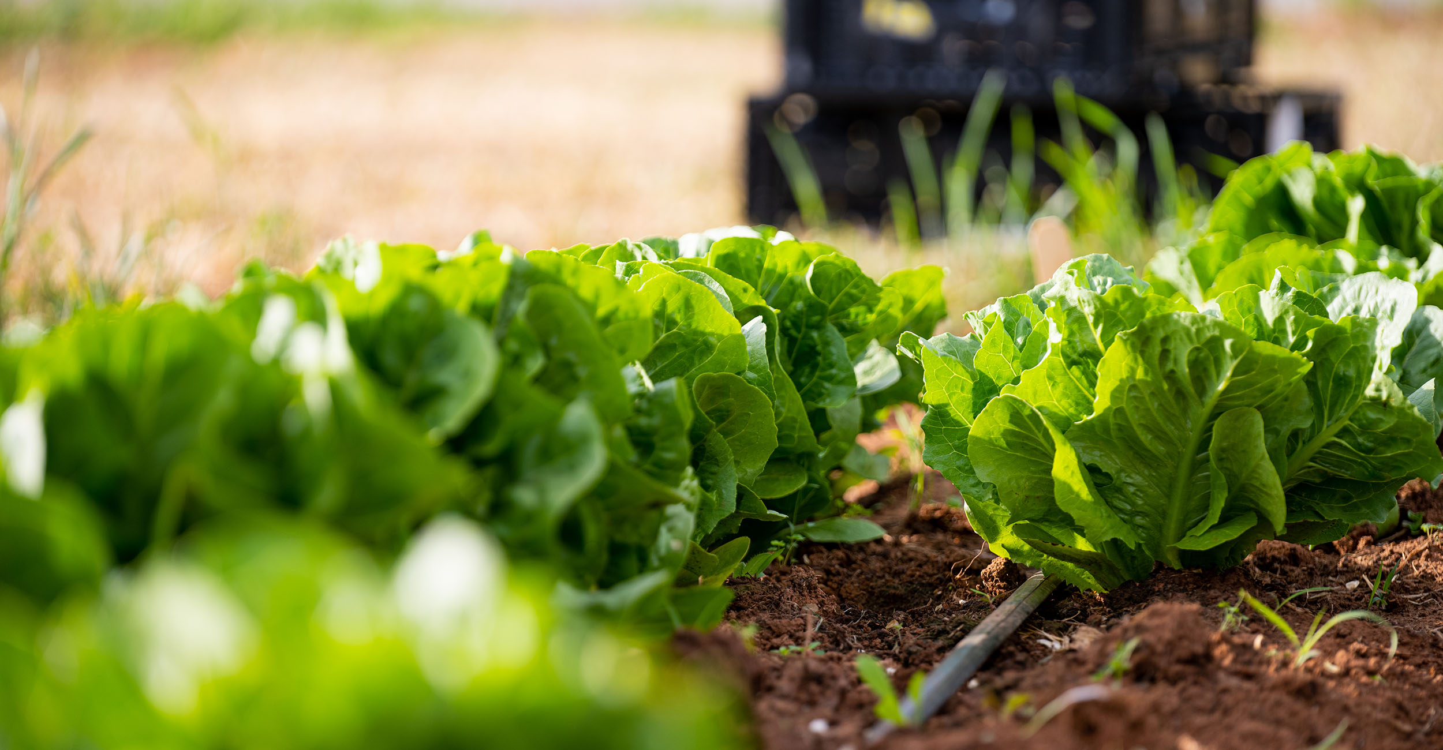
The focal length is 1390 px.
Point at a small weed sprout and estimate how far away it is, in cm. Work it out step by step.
Position in the image: (1316, 629)
Edge pixels: (1238, 596), (1397, 639)
Size in the image = √((1397 − 1238)² + (639 − 596)²) = 165 px
Actual size ≈ 6.9 cm
Depth = focal length × actual size / size in the image = 1390 × 6.9 / 165 = 58.1 cm
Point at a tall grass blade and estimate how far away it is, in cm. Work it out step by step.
Position in the image: (971, 152)
Edge pixels: (951, 232), (993, 71)
Size in the image = √((993 − 951)² + (232 − 71)²) = 166 px
Actual size ≈ 15.0 cm
Depth = focal length × actual size / size in the image = 1390 × 15.0 / 166 = 125.6 cm
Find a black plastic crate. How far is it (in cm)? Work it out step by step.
Position in the image: (881, 156)
Edge pixels: (746, 160), (1335, 117)
Size in the image = √((1335 − 746)² + (160 − 117)²) = 591 px
Actual size ≈ 56.2 cm
Depth = focal length × actual size / size in the image = 1390 × 56.2 / 591 = 132.2 cm
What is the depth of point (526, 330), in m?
0.55
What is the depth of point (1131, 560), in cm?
65.1
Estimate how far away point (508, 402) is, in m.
0.53
